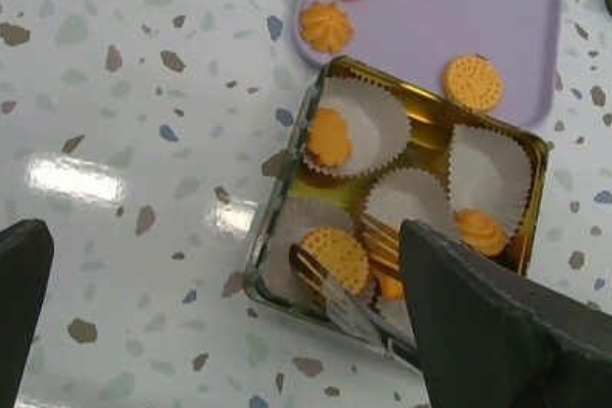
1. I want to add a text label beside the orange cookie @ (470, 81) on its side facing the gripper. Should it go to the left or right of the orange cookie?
Left
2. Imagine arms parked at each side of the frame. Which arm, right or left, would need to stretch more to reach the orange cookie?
Left
